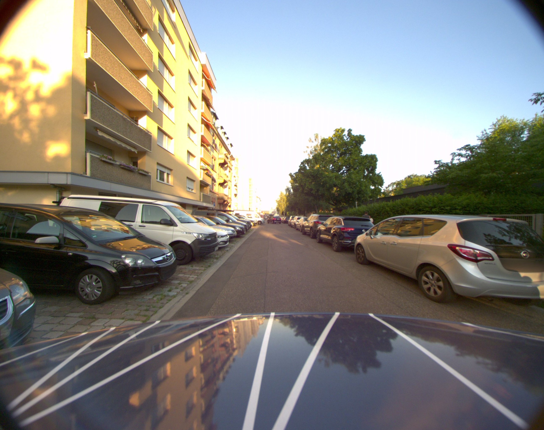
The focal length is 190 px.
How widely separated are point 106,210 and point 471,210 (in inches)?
600

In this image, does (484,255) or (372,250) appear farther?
(372,250)

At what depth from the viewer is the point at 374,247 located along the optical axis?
17.3ft

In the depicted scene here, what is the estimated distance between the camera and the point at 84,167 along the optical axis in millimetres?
8800

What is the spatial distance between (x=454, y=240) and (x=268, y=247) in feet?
25.5

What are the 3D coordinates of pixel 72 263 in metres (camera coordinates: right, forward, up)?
(-3.33, 3.17, -0.77)

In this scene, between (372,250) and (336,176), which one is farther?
(336,176)

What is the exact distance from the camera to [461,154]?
10.8m

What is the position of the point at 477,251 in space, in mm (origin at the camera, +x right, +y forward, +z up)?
(3070, 2874, -516)

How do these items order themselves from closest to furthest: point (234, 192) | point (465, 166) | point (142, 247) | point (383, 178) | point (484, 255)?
point (484, 255)
point (142, 247)
point (465, 166)
point (383, 178)
point (234, 192)

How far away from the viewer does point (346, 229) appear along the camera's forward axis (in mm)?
7661

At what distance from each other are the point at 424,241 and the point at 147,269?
5.44 meters

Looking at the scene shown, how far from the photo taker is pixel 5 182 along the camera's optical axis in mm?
7417

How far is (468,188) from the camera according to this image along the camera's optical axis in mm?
10828

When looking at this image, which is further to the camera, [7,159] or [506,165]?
[506,165]

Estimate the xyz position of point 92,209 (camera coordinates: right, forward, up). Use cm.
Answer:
(-549, 580, 23)

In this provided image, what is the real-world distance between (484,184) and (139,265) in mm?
15512

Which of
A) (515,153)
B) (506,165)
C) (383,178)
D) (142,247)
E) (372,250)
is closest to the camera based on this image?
(142,247)

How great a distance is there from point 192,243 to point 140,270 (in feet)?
7.61

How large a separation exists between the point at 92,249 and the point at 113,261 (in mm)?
639

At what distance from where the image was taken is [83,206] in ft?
19.1

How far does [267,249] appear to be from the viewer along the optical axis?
368 inches

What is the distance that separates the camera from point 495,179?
8992mm
